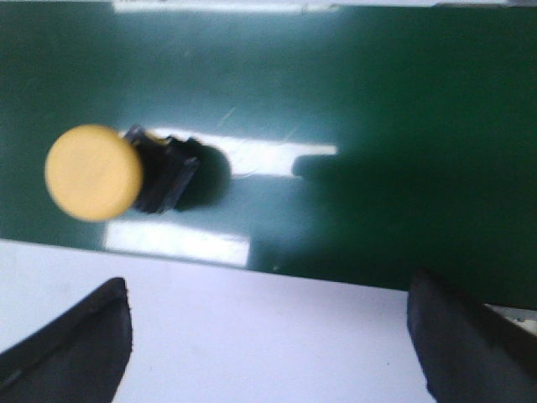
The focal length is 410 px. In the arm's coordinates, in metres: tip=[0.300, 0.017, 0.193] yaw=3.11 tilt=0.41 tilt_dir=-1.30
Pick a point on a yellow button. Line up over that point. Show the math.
Yellow button: at (94, 174)
Spot straight below the gripper: (300, 256)
Offset right in the picture ≈ -0.080 m
Offset up in the picture ≈ 0.042 m
Picture right, in the arm's axes = (cos(yaw), sin(yaw)) = (cos(3.11), sin(3.11)) = (-1.000, 0.032)
Picture up, in the arm's axes = (-sin(yaw), cos(yaw)) = (-0.032, -1.000)
Move = offset right × picture right + offset up × picture up = -0.080 × (-1.000, 0.032) + 0.042 × (-0.032, -1.000) = (0.079, -0.045) m
Goal = tip + move = (0.300, 0.017) + (0.079, -0.045) = (0.379, -0.028) m
Length of the move = √(0.079² + (-0.045)²) = 0.091 m
Lined up before moving (within 0.02 m)? 0.091 ≥ 0.02, so no
